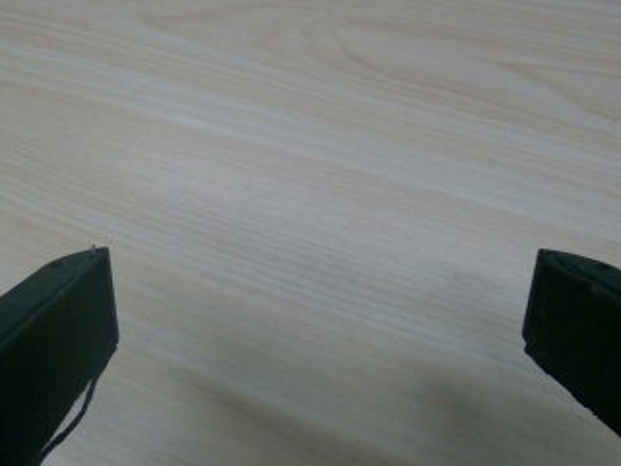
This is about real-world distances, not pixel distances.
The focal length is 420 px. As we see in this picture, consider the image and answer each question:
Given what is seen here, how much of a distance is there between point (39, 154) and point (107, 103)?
33 millimetres

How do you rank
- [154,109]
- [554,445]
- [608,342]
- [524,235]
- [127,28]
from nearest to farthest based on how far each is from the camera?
[608,342]
[554,445]
[524,235]
[154,109]
[127,28]

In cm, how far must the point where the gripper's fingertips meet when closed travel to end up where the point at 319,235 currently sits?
2.6

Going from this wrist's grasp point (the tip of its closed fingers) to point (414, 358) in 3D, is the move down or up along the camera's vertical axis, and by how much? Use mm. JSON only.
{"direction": "down", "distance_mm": 28}

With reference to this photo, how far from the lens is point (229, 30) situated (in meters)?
0.19

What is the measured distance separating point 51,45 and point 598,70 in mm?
234

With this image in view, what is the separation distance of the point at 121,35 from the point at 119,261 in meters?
0.12

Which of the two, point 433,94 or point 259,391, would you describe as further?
point 433,94

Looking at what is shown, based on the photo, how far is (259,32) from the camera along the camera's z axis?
0.614ft

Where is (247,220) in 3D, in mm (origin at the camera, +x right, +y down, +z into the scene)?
(-21, -4, 141)

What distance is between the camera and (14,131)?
0.528 ft

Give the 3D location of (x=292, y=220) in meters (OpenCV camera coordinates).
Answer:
(-0.006, -0.004, 0.141)

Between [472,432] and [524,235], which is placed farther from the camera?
[524,235]

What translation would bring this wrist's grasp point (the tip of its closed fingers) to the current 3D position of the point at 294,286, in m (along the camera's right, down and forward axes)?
(-0.006, 0.010, 0.017)

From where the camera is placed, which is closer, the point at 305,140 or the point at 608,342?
the point at 608,342

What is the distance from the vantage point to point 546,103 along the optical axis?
0.17 metres

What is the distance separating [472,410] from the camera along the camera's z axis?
0.11 metres

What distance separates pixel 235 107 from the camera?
16.5 cm

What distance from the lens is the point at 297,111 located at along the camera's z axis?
0.16 metres

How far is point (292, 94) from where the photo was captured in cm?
16.8

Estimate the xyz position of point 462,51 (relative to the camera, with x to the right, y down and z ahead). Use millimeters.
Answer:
(63, -75, 179)

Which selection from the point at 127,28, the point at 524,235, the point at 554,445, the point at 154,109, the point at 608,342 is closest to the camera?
the point at 608,342

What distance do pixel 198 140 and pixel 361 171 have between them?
0.06 m

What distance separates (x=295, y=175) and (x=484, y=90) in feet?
0.27

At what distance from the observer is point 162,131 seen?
0.524ft

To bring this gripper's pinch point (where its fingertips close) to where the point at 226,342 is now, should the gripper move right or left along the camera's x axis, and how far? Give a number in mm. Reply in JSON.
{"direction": "left", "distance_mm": 25}

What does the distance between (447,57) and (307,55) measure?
58 millimetres
